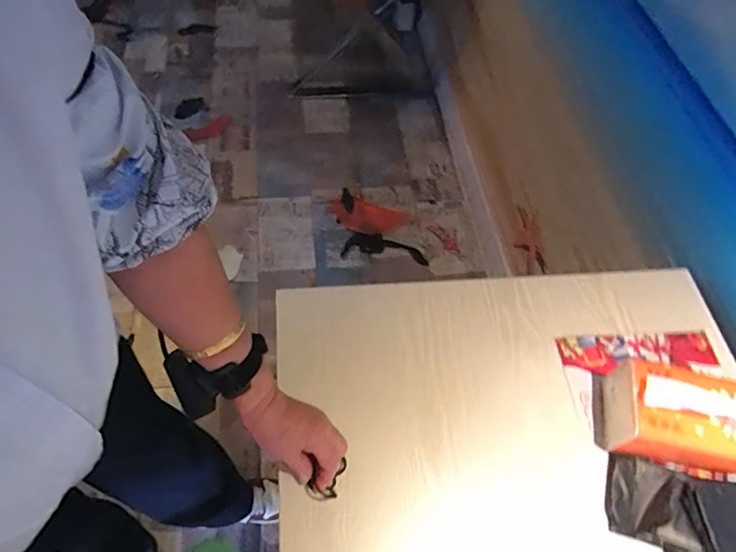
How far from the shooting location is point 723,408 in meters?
0.567

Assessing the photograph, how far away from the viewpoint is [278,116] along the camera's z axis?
2076 mm

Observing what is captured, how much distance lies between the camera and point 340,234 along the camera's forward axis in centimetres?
171.4

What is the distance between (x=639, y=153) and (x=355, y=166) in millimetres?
1115

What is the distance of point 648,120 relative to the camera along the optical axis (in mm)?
1014

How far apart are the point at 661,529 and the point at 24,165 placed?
2.213ft

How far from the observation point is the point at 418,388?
690mm

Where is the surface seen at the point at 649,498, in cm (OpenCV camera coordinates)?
(31.7, 25.1, 59.3)

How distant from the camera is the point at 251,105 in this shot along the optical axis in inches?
84.37

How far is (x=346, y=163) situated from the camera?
6.511ft

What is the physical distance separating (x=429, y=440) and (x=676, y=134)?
709 mm

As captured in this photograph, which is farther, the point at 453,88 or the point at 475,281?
the point at 453,88

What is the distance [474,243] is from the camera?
1676mm

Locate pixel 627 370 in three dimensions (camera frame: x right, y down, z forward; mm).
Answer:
(305, 112, 618)

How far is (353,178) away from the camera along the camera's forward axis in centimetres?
193.4

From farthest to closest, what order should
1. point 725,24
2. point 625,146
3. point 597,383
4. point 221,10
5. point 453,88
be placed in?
1. point 221,10
2. point 453,88
3. point 625,146
4. point 725,24
5. point 597,383

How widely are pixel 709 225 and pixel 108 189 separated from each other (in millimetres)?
913

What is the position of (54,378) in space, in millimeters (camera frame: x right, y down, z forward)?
(-177, 58, 284)

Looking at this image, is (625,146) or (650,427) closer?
(650,427)

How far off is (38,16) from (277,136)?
187.2cm

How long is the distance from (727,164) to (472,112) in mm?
1086

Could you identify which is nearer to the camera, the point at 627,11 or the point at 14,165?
the point at 14,165

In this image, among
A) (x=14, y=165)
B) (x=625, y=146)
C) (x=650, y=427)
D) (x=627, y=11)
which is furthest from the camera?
(x=625, y=146)
